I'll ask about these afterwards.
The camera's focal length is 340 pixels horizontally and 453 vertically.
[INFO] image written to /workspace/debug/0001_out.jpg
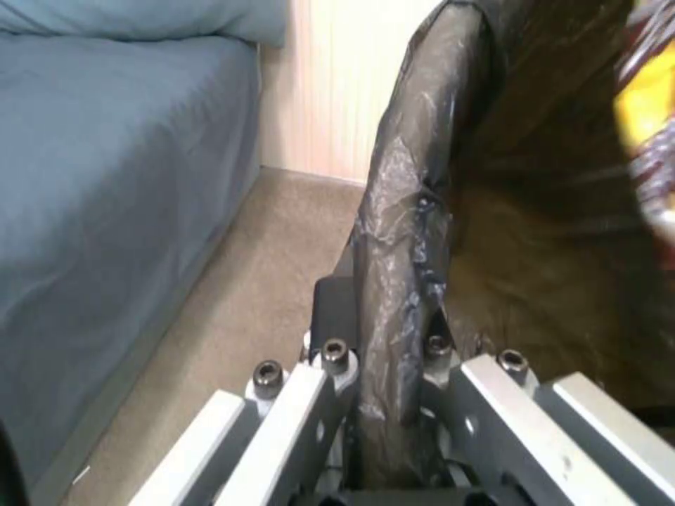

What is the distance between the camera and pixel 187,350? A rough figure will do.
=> about 608 mm
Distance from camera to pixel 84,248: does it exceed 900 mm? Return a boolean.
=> false
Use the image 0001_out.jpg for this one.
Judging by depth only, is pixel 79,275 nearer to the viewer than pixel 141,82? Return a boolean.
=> true
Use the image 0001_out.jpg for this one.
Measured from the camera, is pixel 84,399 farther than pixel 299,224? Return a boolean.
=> false
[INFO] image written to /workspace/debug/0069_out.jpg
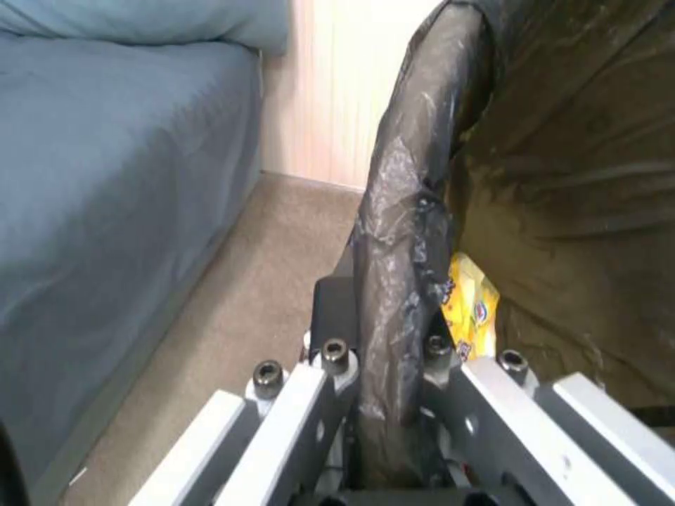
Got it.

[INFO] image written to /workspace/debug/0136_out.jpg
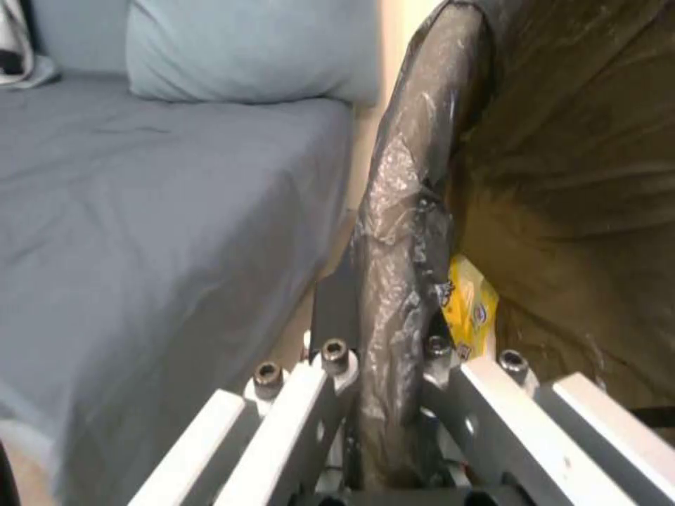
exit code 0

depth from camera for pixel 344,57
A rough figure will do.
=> about 751 mm
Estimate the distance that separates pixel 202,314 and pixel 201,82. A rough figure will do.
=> about 521 mm
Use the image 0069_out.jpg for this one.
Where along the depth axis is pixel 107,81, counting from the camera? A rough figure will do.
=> about 537 mm
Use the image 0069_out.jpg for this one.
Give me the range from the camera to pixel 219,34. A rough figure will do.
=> about 659 mm
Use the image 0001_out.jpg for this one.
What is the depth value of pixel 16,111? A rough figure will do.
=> about 453 mm
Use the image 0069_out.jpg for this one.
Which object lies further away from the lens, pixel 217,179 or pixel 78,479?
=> pixel 217,179
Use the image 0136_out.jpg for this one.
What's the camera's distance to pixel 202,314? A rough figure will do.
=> about 428 mm
